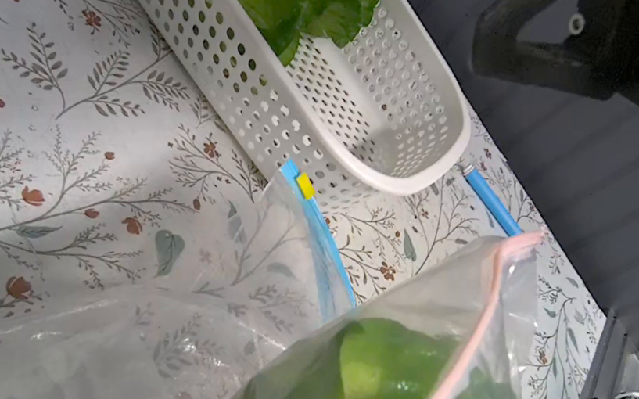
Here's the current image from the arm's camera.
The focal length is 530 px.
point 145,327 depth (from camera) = 29.5 centimeters
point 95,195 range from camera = 32.1 centimeters
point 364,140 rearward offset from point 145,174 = 17.9 centimeters
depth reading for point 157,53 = 41.7 centimeters
